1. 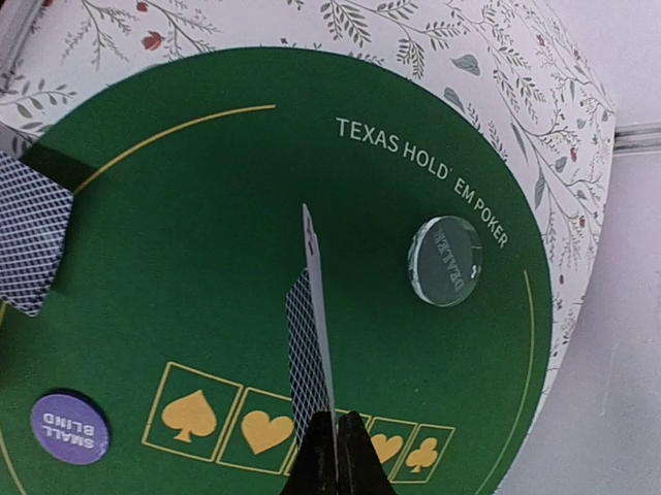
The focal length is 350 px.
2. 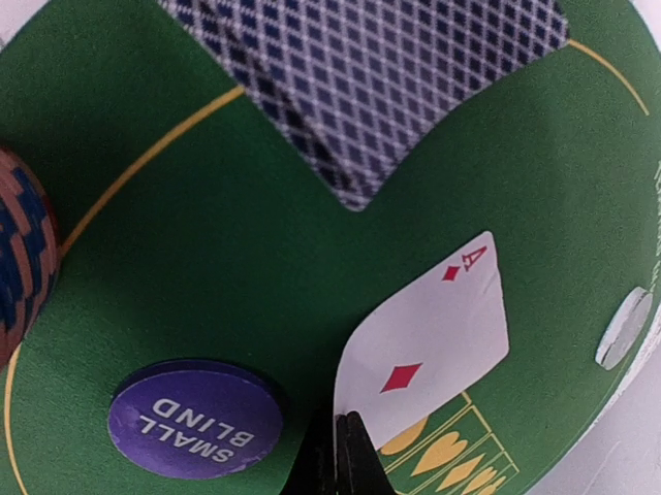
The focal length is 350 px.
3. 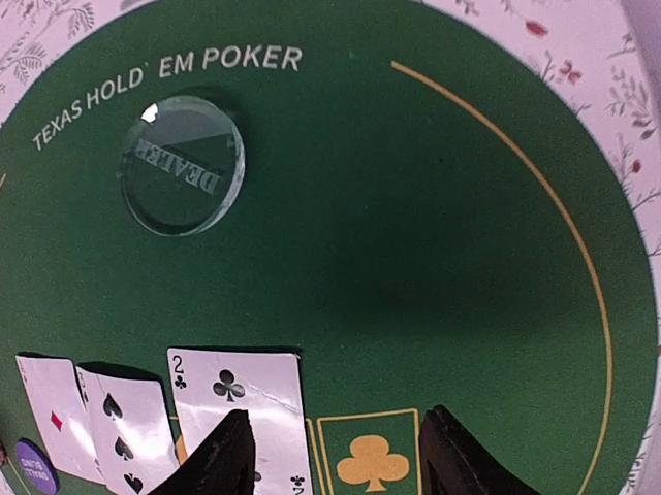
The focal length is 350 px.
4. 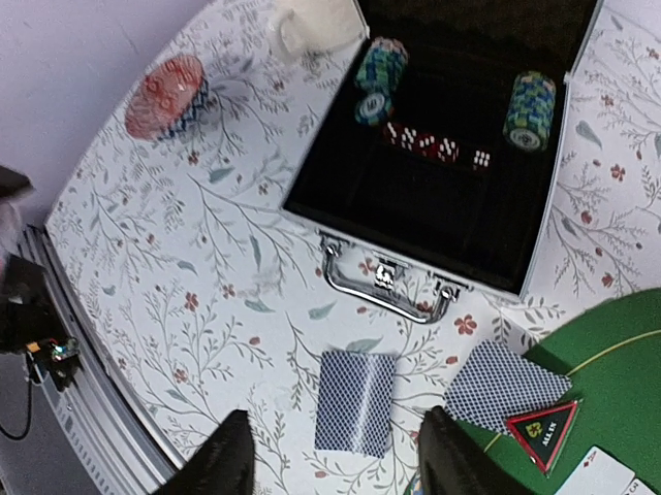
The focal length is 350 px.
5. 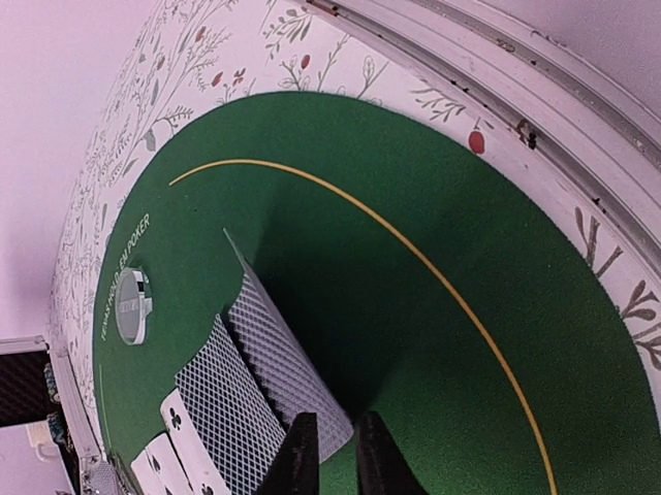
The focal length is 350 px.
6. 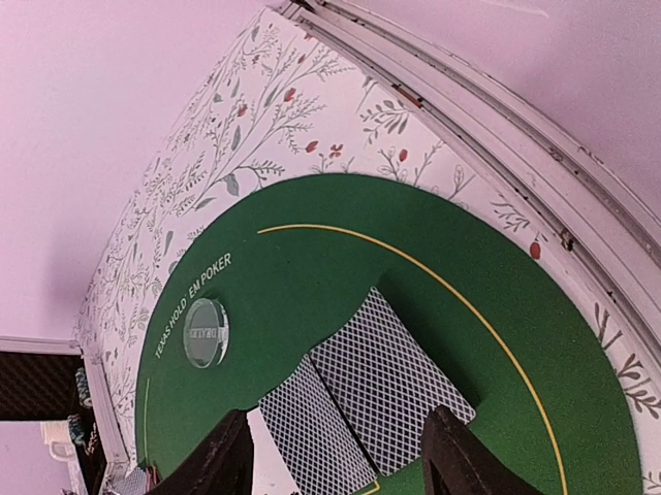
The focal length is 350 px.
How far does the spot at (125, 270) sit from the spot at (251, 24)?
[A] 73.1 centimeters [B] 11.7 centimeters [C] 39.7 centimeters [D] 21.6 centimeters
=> C
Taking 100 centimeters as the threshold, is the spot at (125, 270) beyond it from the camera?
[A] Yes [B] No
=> B
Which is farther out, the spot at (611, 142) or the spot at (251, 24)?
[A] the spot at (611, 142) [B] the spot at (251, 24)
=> B
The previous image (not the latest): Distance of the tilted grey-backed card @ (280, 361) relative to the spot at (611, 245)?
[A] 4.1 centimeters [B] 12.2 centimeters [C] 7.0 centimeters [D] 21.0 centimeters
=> B
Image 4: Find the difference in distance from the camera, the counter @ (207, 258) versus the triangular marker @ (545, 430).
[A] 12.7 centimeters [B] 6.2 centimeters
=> A
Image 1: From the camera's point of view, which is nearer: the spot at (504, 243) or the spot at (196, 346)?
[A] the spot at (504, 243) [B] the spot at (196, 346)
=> B
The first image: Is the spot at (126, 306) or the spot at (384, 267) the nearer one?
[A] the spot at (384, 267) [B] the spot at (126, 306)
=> B
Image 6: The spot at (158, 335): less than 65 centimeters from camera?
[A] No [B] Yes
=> B
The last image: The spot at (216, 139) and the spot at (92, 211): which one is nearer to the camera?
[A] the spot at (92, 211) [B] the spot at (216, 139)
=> B
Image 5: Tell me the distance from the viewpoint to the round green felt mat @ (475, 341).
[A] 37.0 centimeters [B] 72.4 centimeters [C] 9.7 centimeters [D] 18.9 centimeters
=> C
